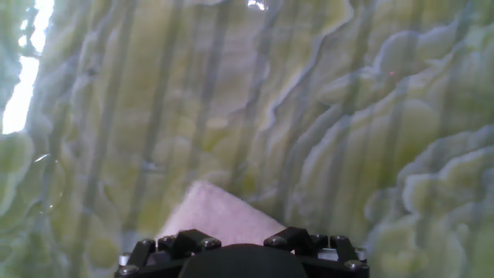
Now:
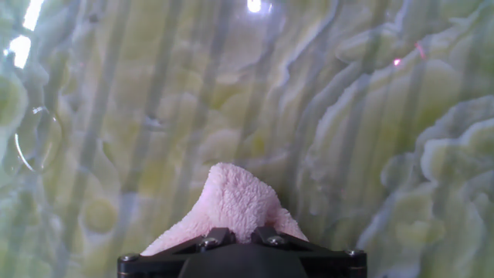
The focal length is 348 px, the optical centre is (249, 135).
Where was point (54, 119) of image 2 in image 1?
[58, 164]
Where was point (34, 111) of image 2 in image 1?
[39, 158]
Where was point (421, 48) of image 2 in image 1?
[399, 89]
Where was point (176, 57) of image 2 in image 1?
[169, 104]
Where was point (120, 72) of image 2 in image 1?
[118, 119]
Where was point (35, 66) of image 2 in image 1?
[39, 116]
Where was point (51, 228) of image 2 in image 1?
[59, 264]
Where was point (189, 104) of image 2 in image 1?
[183, 147]
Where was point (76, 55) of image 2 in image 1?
[77, 105]
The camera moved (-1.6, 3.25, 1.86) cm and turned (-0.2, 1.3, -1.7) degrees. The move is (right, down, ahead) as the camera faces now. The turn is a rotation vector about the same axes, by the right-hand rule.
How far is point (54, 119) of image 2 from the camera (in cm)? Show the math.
Match in image 1: (58, 164)
Lens distortion: small
With the camera's turn undone = (58, 164) rotated by (0.2, -1.3, 1.7) degrees = (47, 157)
Parallax in y = 157 − 119 = 38 px
Pixels from centre = 157 − 135 = 22 px
Depth = (focal length × move down − pixels from centre × move ahead) / parallax = (348 × 3.25 − 22 × 1.86) / 38 = (1131 − 40.92) / 38 = 1090.08 / 38 = 28.7 cm
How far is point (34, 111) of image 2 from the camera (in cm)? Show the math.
Match in image 1: (39, 158)
Lens distortion: small
With the camera's turn undone = (39, 158) rotated by (0.2, -1.3, 1.7) degrees = (28, 151)
Parallax in y = 151 − 111 = 40 px
Pixels from centre = 151 − 135 = 16 px
Depth = (focal length × move down − pixels from centre × move ahead) / parallax = (348 × 3.25 − 16 × 1.86) / 40 = (1131 − 29.76) / 40 = 1101.24 / 40 = 27.5 cm
